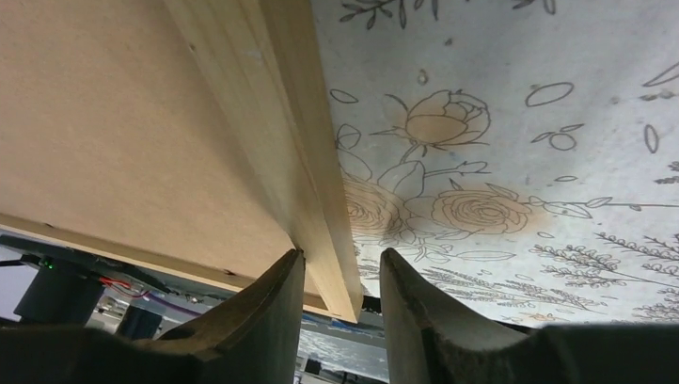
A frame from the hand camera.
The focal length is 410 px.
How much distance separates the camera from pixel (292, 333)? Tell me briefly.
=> 11.3 centimeters, roughly.
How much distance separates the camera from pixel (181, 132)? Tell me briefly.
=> 11.3 centimeters, roughly.
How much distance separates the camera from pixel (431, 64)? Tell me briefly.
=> 7.3 centimeters, roughly.
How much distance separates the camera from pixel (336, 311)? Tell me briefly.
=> 21.4 centimeters, roughly.
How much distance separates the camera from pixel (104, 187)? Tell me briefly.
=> 16.9 centimeters, roughly.
